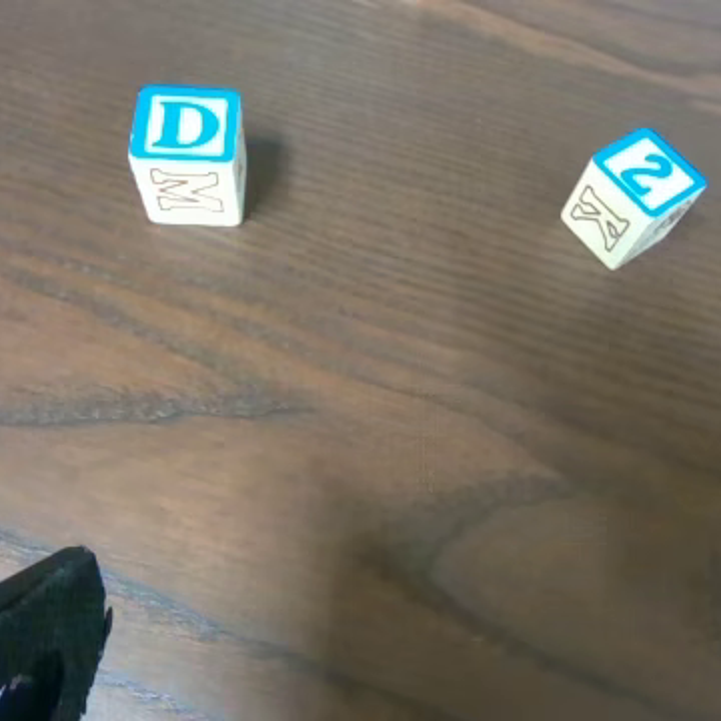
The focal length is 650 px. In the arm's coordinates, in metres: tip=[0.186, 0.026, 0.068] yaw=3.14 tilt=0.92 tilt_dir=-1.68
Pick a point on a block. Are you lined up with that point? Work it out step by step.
Block: at (637, 191)
Going straight down, the gripper lands at: (368, 640)
Error right in the image ≈ 0.078 m
Error up in the image ≈ 0.129 m
Image right, in the arm's axes = (cos(yaw), sin(yaw)) = (cos(3.14), sin(3.14)) = (-1.000, 0.002)
Image up, in the arm's axes = (-sin(yaw), cos(yaw)) = (-0.002, -1.000)
Move = error right * image right + error up * image up = 0.078 * (-1.000, 0.002) + 0.129 * (-0.002, -1.000) = (-0.078, -0.129) m
New position = tip + move = (0.186, 0.026) + (-0.078, -0.129) = (0.108, -0.103) m
Distance to move = sqrt((-0.078)^2 + (-0.129)^2) = 0.151 m
Lined up (within 0.02 m)? 0.151 >= 0.02, so no
